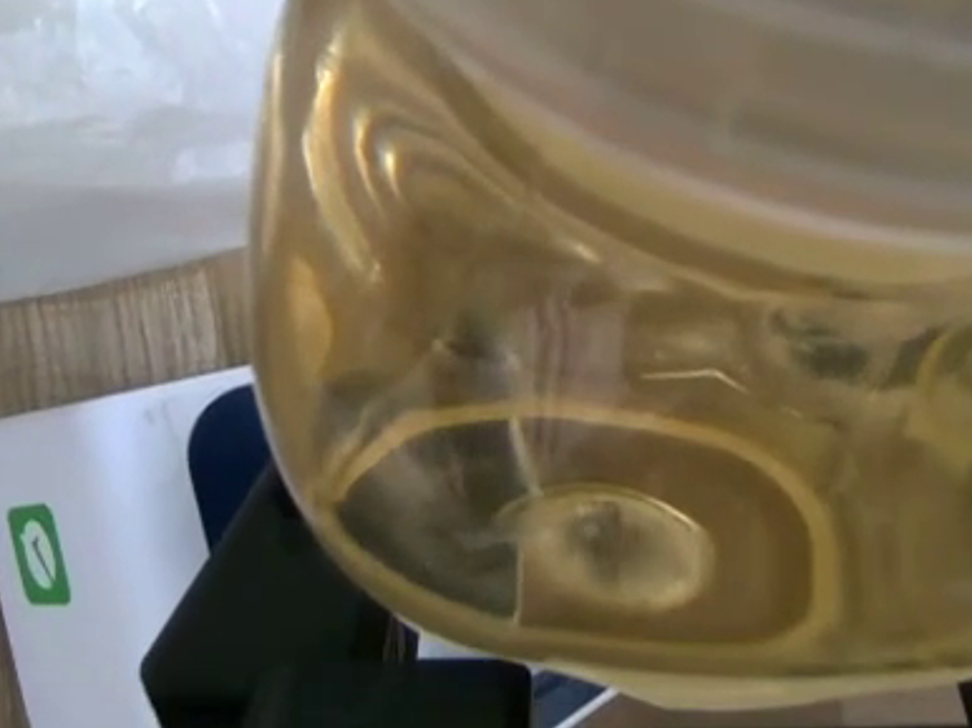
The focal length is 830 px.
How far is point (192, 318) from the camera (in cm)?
20.2
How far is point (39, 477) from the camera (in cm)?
14.4
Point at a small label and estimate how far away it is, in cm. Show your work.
Pixel: (33, 527)
Edge pixels: (27, 507), (50, 602)
Apparent span = √((50 - 27)² + (602 - 507)²) = 98 px
True span ≈ 1.8 cm
Depth = focal length · true span / apparent span = 830 · 1.8 / 98 = 15.2 cm
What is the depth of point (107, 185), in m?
0.126
